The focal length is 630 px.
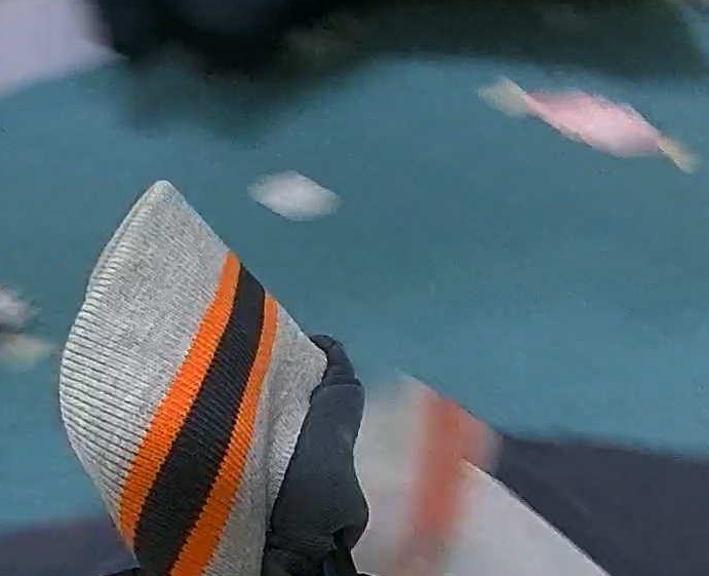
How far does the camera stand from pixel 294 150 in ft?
1.711

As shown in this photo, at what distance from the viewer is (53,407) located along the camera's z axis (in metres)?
0.360

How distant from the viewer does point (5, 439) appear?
1.134ft

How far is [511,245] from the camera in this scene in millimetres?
409

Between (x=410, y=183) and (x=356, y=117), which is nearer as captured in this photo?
(x=410, y=183)

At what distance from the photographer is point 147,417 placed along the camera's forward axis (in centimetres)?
8.1

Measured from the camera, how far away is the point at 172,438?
8.2 centimetres

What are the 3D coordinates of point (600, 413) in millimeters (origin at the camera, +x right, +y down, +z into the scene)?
(132, 62, 312)

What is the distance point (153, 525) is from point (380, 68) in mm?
591

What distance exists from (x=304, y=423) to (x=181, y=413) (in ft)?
0.147

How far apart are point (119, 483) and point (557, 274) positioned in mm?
349

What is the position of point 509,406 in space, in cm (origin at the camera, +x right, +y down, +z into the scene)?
(8.3, 6.0, 32.3)

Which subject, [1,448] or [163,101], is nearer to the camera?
[1,448]

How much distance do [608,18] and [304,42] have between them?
1.161 feet

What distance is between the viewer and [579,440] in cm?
29.4

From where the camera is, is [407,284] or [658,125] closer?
[407,284]

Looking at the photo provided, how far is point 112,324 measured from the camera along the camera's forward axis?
0.275ft

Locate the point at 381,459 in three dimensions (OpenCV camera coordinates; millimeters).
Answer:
(14, 83, 299)

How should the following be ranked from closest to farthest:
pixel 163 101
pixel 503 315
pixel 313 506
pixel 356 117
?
pixel 313 506
pixel 503 315
pixel 356 117
pixel 163 101

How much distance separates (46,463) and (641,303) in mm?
373

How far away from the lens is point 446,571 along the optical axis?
0.843 feet

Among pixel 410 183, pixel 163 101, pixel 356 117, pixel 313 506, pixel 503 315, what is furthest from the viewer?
pixel 163 101

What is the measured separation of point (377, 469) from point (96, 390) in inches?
9.25
